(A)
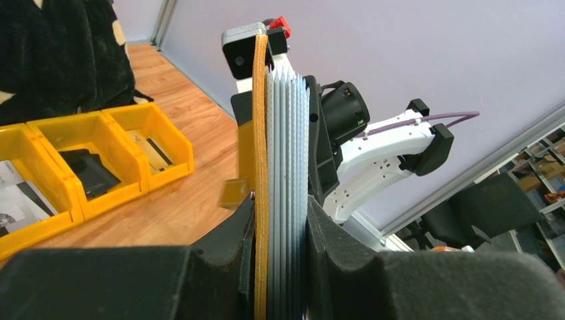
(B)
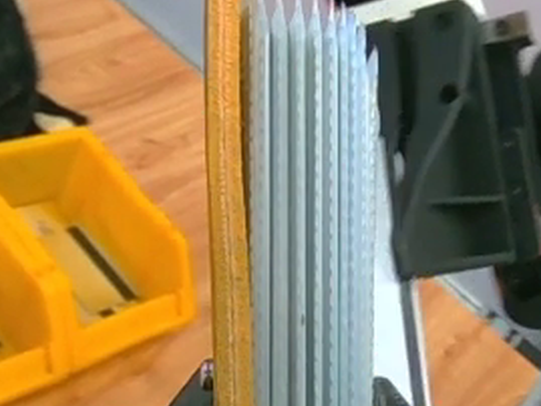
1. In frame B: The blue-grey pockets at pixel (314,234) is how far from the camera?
3.8 inches
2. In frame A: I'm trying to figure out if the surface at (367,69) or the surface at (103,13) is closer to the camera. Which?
The surface at (103,13)
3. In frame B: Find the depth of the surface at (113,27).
39.4 inches
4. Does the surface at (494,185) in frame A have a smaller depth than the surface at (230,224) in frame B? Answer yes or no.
No
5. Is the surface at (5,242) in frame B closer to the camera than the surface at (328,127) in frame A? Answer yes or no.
No
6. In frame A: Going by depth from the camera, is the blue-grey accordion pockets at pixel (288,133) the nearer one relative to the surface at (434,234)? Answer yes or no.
Yes
